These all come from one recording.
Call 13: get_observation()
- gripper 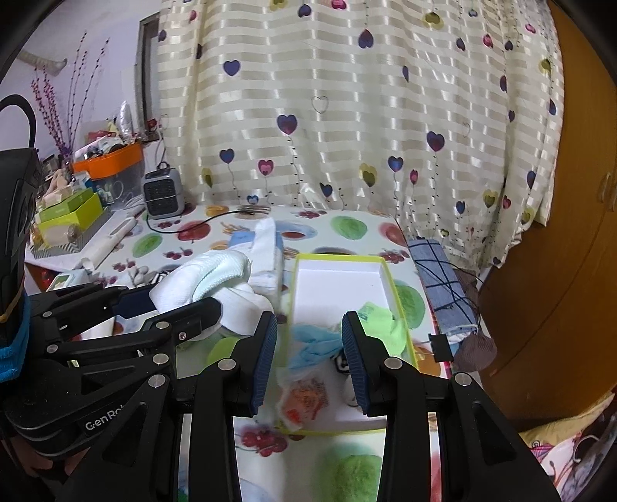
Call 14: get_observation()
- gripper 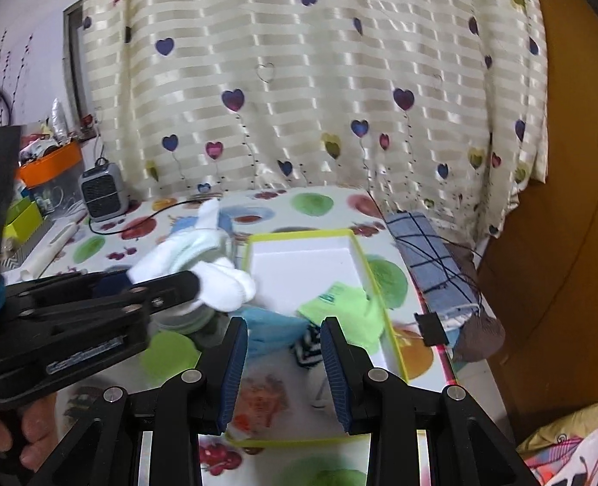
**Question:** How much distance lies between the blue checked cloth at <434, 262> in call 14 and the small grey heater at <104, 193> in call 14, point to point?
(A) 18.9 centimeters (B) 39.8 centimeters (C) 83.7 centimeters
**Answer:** C

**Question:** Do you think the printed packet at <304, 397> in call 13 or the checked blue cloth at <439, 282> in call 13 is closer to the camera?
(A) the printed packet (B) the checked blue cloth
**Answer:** A

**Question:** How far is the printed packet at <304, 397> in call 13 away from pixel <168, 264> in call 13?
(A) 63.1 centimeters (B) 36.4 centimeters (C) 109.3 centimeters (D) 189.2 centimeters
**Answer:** B

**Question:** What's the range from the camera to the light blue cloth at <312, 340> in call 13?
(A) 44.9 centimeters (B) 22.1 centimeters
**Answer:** B

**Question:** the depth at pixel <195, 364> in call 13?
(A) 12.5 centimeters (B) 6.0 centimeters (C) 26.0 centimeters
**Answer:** C

